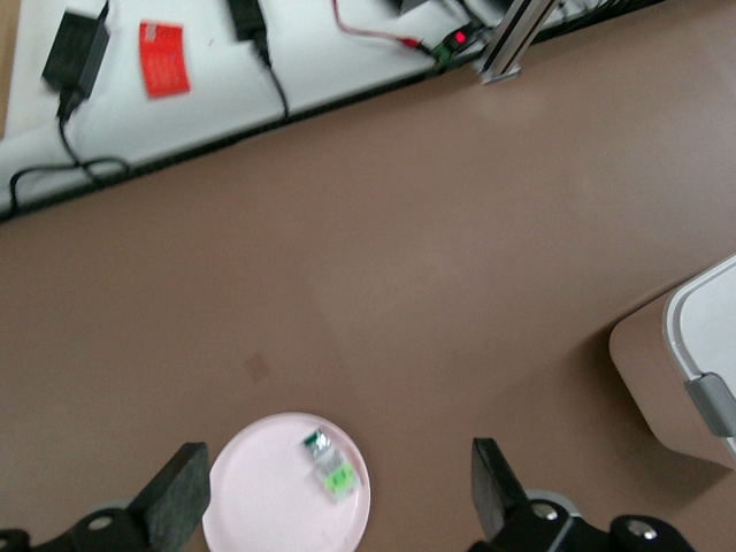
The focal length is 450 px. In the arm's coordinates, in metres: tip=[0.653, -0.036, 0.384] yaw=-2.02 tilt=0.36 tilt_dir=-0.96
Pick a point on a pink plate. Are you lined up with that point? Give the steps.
Pink plate: pixel (269, 506)
Where the gripper would land: (307, 403)
Offset right in the picture ≈ -0.042 m
Offset up in the picture ≈ -0.113 m
Picture right, in the arm's axes = (cos(yaw), sin(yaw)) = (cos(-2.02), sin(-2.02)) = (-0.434, -0.901)
Picture up, in the arm's axes = (-sin(yaw), cos(yaw)) = (0.901, -0.434)
Move = offset right × picture right + offset up × picture up = -0.042 × (-0.434, -0.901) + (-0.113) × (0.901, -0.434) = (-0.084, 0.087) m
Target = tip + move = (0.653, -0.036) + (-0.084, 0.087) = (0.569, 0.051) m
Distance to move = √((-0.084)² + 0.087²) = 0.121 m
Lined up (within 0.02 m)? 0.121 ≥ 0.02, so no
